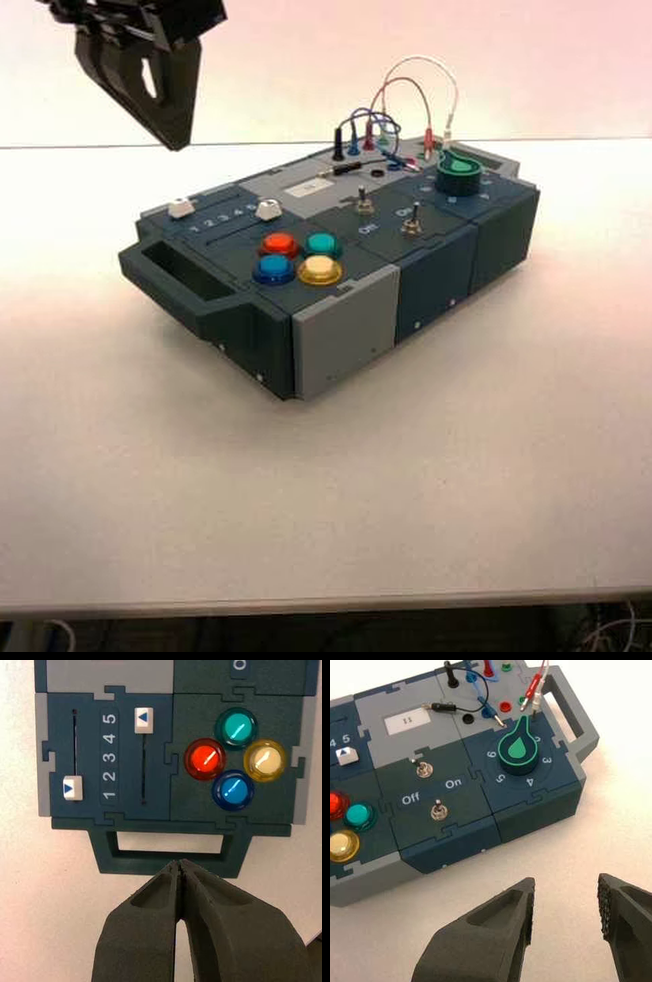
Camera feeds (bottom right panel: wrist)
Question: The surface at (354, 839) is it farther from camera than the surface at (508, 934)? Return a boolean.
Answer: true

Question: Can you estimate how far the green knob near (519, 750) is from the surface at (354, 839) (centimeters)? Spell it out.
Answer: nineteen centimetres

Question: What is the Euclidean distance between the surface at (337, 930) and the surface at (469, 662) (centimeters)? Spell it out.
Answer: thirty-six centimetres

